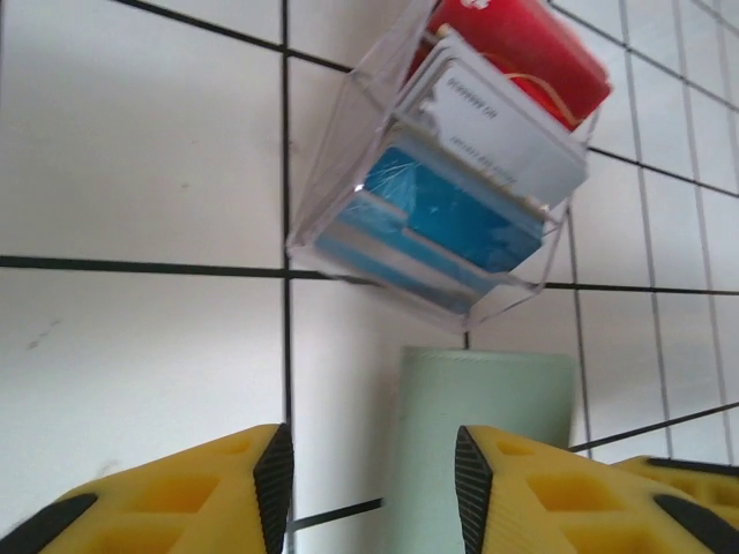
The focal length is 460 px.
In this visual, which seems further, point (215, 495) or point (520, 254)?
point (520, 254)

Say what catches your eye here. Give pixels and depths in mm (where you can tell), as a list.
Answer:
- clear tray [329, 173]
- credit cards [450, 212]: 180 mm

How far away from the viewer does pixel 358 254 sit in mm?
192

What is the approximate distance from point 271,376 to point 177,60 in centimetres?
12.9

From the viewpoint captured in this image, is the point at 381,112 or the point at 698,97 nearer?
the point at 381,112

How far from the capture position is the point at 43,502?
13.8 centimetres

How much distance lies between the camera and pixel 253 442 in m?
0.080

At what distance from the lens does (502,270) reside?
20.0 cm

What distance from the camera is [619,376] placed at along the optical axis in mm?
311

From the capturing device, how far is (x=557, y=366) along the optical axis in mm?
177

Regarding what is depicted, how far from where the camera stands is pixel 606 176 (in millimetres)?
333

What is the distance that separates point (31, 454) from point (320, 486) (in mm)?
101

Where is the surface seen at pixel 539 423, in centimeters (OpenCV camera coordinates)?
(6.6, 5.5, 17.4)

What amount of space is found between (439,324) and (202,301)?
0.379ft

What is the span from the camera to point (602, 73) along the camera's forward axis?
0.664 feet

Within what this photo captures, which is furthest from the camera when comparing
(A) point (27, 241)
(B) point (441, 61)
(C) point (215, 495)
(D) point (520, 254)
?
(D) point (520, 254)

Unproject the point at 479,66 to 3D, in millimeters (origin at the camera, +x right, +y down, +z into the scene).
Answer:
(42, -81, 171)

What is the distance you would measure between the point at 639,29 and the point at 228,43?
1.220ft
